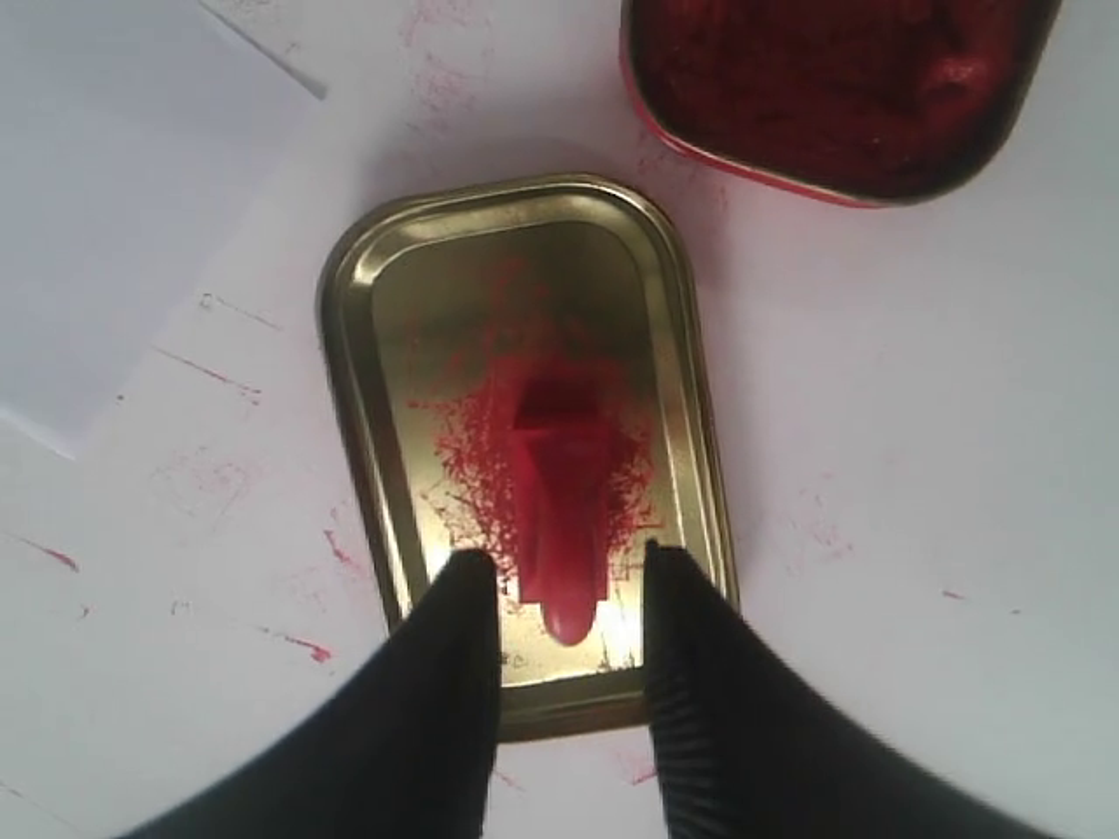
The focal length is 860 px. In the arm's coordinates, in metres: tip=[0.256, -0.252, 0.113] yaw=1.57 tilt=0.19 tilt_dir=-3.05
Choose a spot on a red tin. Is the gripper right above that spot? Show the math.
Red tin: pixel (822, 86)
Going straight down, the gripper lands at: (569, 477)
Error right in the image ≈ 0.052 m
Error up in the image ≈ 0.082 m
Image right, in the arm's axes = (cos(yaw), sin(yaw)) = (cos(1.57), sin(1.57)) = (0.001, 1.000)
Image up, in the arm's axes = (-sin(yaw), cos(yaw)) = (-1.000, 0.001)
Move = error right × image right + error up × image up = 0.052 × (0.001, 1.000) + 0.082 × (-1.000, 0.001) = (-0.082, 0.052) m
New position = tip + move = (0.256, -0.252) + (-0.082, 0.052) = (0.174, -0.200) m
Distance to move = √((-0.082)² + 0.052²) = 0.097 m
Lined up (within 0.02 m)? 0.097 ≥ 0.02, so no
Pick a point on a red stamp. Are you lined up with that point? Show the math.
Red stamp: pixel (563, 506)
Going straight down, the gripper lands at: (569, 477)
Error right in the image ≈ -0.001 m
Error up in the image ≈ -0.005 m
Image right, in the arm's axes = (cos(yaw), sin(yaw)) = (cos(1.57), sin(1.57)) = (0.001, 1.000)
Image up, in the arm's axes = (-sin(yaw), cos(yaw)) = (-1.000, 0.001)
Move = error right × image right + error up × image up = -0.001 × (0.001, 1.000) + (-0.005) × (-1.000, 0.001) = (0.005, -0.001) m
New position = tip + move = (0.256, -0.252) + (0.005, -0.001) = (0.261, -0.253) m
Distance to move = √(0.005² + (-0.001)²) = 0.005 m
Lined up (within 0.02 m)? 0.005 < 0.02, so yes
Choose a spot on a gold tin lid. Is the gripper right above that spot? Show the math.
Gold tin lid: pixel (350, 350)
Going straight down, the gripper lands at: (569, 477)
Error right in the image ≈ -0.051 m
Error up in the image ≈ 0.024 m
Image right, in the arm's axes = (cos(yaw), sin(yaw)) = (cos(1.57), sin(1.57)) = (0.001, 1.000)
Image up, in the arm's axes = (-sin(yaw), cos(yaw)) = (-1.000, 0.001)
Move = error right × image right + error up × image up = -0.051 × (0.001, 1.000) + 0.024 × (-1.000, 0.001) = (-0.024, -0.051) m
New position = tip + move = (0.256, -0.252) + (-0.024, -0.051) = (0.232, -0.303) m
Distance to move = √((-0.024)² + (-0.051)²) = 0.056 m
Lined up (within 0.02 m)? 0.056 ≥ 0.02, so no
